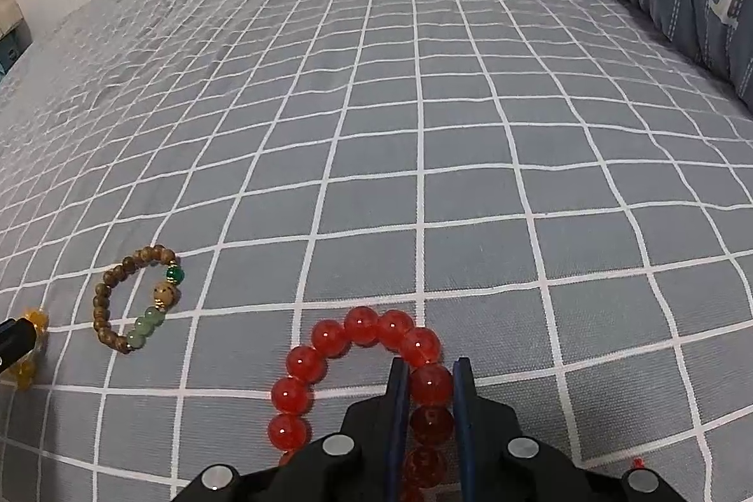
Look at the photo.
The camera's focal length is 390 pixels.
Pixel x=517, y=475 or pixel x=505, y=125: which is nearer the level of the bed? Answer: Pixel x=505, y=125
